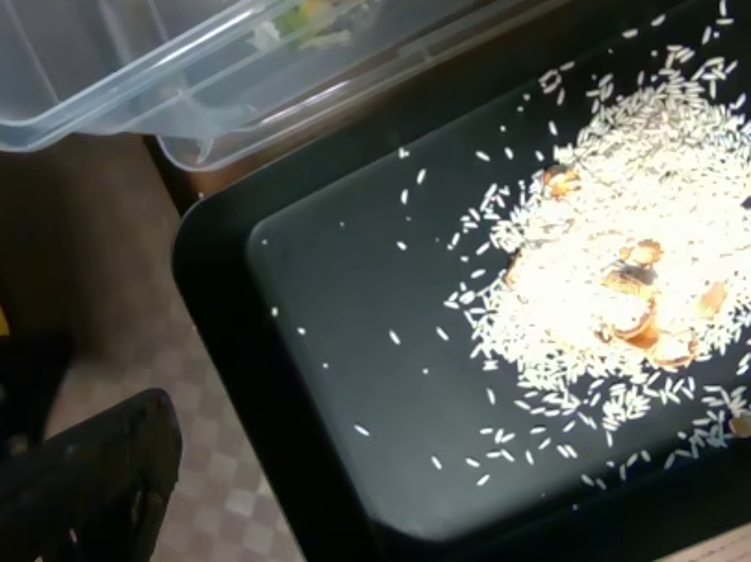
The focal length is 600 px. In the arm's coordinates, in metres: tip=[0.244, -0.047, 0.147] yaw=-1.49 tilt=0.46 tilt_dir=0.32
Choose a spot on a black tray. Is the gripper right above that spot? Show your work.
Black tray: at (269, 253)
Where the gripper would land: (513, 318)
Offset right in the image ~ -0.106 m
Offset up in the image ~ 0.026 m
Image right, in the arm's axes = (cos(yaw), sin(yaw)) = (cos(-1.49), sin(-1.49)) = (0.081, -0.997)
Image up, in the arm's axes = (-sin(yaw), cos(yaw)) = (0.997, 0.081)
Move = offset right * image right + offset up * image up = -0.106 * (0.081, -0.997) + 0.026 * (0.997, 0.081) = (0.017, 0.108) m
Target = tip + move = (0.244, -0.047) + (0.017, 0.108) = (0.261, 0.061) m
Length of the move = sqrt(0.017**2 + 0.108**2) = 0.109 m
Lined up (within 0.02 m)? 0.109 >= 0.02, so no
